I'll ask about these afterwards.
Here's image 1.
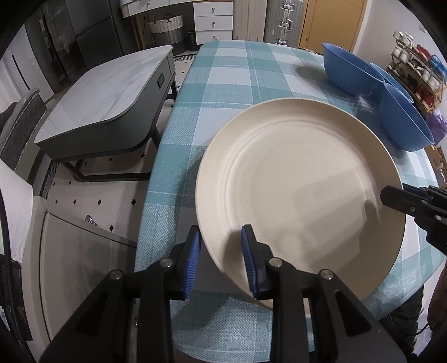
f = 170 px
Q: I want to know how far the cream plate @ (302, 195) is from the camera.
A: 0.134 metres
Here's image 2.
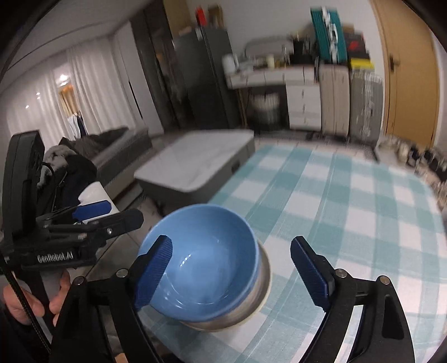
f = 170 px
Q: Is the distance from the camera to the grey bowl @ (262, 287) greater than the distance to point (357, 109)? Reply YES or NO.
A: NO
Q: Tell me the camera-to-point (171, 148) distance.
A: 1.080 metres
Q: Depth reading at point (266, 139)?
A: 1.672 metres
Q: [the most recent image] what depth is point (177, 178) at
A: 0.750 metres
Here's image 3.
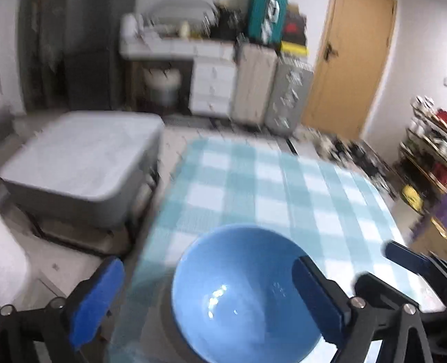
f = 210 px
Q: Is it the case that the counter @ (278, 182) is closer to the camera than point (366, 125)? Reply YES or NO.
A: YES
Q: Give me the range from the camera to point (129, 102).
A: 1.805 metres
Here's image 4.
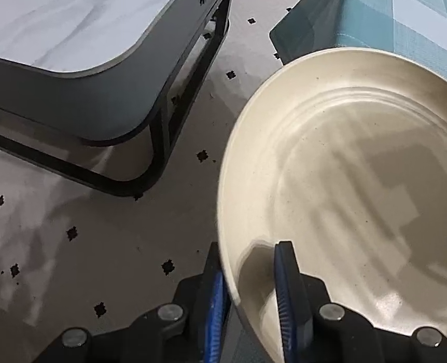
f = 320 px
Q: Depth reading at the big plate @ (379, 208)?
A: 0.142 metres
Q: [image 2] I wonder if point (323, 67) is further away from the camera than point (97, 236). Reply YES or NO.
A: YES
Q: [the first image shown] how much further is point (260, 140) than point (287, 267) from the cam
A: 0.085 metres
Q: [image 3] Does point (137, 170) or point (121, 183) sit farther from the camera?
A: point (137, 170)
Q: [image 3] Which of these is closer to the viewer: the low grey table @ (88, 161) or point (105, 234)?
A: the low grey table @ (88, 161)
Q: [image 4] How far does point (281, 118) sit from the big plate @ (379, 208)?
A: 0.065 metres
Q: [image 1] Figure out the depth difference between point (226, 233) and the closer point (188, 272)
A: 0.046 metres
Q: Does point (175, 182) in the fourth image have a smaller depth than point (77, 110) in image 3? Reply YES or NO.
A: YES
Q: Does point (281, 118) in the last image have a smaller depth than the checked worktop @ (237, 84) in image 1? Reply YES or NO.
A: YES
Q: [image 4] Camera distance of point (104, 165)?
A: 0.584 metres
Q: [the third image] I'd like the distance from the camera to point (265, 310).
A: 0.221 metres
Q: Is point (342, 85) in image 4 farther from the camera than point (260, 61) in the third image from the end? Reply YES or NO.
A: NO
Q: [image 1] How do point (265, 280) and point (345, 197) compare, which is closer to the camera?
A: point (265, 280)
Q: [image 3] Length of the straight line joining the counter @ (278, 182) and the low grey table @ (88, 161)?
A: 0.595 metres
